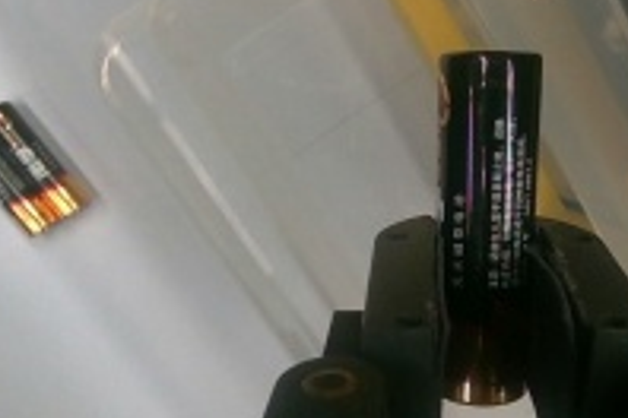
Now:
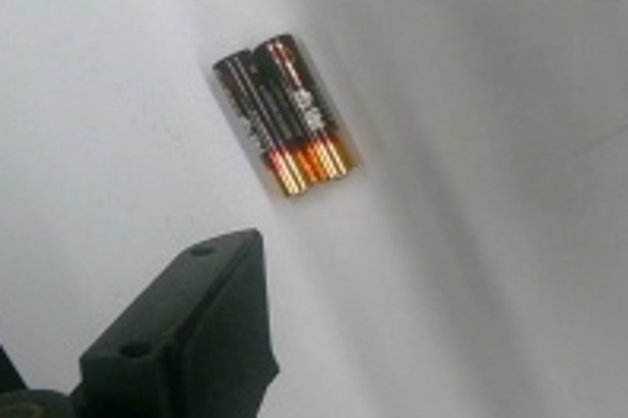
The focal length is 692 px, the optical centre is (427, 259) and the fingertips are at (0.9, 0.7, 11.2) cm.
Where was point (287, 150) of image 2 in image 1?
[23, 197]
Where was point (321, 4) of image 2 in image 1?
[38, 71]
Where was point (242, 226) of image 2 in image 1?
[6, 262]
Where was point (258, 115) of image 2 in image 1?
out of view
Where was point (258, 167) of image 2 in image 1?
[6, 213]
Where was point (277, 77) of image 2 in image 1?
[0, 140]
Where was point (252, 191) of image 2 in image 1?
[6, 233]
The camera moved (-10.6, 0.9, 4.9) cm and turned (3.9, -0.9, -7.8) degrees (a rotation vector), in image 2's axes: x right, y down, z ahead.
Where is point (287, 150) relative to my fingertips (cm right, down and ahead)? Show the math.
In image 1: (23, 197)
Lens distortion: small
Without the rotation = (23, 197) rotated by (-3.9, 0.9, 7.8) degrees = (49, 192)
Disparity in x = 49 − 287 = -238 px
Pixels from centre = 49 − 427 = -378 px
Depth = (focal length × move right − pixels from centre × move ahead) / disparity = (692 × (-10.6) − (-378) × 4.9) / (-238) = (-7335.2 − (-1852.2)) / (-238) = -5483 / (-238) = 23.0 cm
Right of the camera = (x − centre x) × depth / focal length = (287 − 427) × 23.0 / 692 = -4.7 cm
Down from the camera = (y − centre y) × depth / focal length = (150 − 259) × 23.0 / 692 = -3.6 cm
From the fingertips = (right, down, depth) − fingertips = (-4.7, -3.6, 23.0) − (0.9, 0.7, 11.2) = (-5.6, -4.3, 11.8) cm
If I closed now, would that point be between the fingertips? no
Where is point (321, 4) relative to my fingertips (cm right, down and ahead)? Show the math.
In image 1: (38, 71)
Lens distortion: small
Without the rotation = (38, 71) rotated by (-3.9, 0.9, 7.8) degrees = (84, 73)
Disparity in x = 84 − 321 = -237 px
Pixels from centre = 84 − 427 = -343 px
Depth = (focal length × move right − pixels from centre × move ahead) / disparity = (692 × (-10.6) − (-343) × 4.9) / (-237) = (-7335.2 − (-1680.7)) / (-237) = -5654.5 / (-237) = 23.9 cm
Right of the camera = (x − centre x) × depth / focal length = (321 − 427) × 23.9 / 692 = -3.7 cm
Down from the camera = (y − centre y) × depth / focal length = (4 − 259) × 23.9 / 692 = -8.8 cm
From the fingertips = (right, down, depth) − fingertips = (-3.7, -8.8, 23.9) − (0.9, 0.7, 11.2) = (-4.6, -9.5, 12.7) cm
If I closed now, would that point be between the fingertips? no
